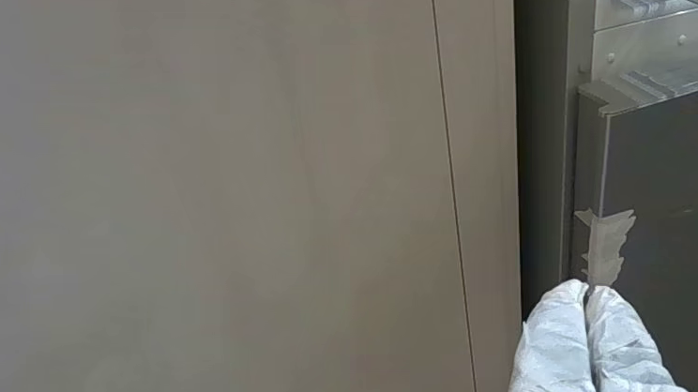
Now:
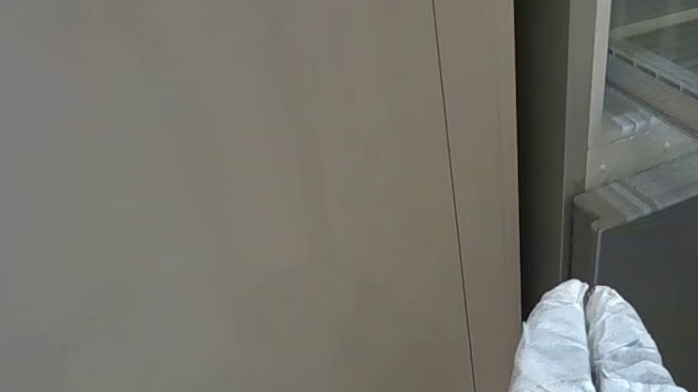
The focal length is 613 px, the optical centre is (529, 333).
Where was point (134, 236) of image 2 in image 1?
[57, 82]
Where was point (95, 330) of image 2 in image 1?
[16, 205]
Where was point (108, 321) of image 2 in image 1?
[32, 194]
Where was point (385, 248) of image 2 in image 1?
[364, 135]
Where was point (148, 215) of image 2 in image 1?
[73, 55]
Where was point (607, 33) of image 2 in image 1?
out of view
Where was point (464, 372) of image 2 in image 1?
[457, 303]
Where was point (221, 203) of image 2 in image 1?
[165, 50]
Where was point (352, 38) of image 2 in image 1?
out of view
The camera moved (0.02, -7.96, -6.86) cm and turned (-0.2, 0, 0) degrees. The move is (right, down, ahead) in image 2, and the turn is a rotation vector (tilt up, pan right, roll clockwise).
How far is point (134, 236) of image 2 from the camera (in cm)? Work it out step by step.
Same point in image 1: (57, 82)
Lens distortion: small
Corrected for the turn = (57, 82) rotated by (0.2, 0, 0) degrees = (56, 79)
Shift in y = 79 - 236 = -157 px
Pixels from centre = 79 - 333 = -254 px
Depth = (focal length * move down - pixels from centre * move ahead) / shift = (613 * (-7.96) - (-254) * (-6.86)) / (-157) = (-4879.48 - 1742.44) / (-157) = -6621.92 / (-157) = 42.2 cm
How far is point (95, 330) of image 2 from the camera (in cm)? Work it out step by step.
Same point in image 1: (16, 205)
Lens distortion: small
Corrected for the turn = (16, 205) rotated by (0.2, 0, 0) degrees = (16, 203)
Shift in y = 203 - 330 = -127 px
Pixels from centre = 203 - 333 = -130 px
Depth = (focal length * move down - pixels from centre * move ahead) / shift = (613 * (-7.96) - (-130) * (-6.86)) / (-127) = (-4879.48 - 891.8) / (-127) = -5771.28 / (-127) = 45.4 cm
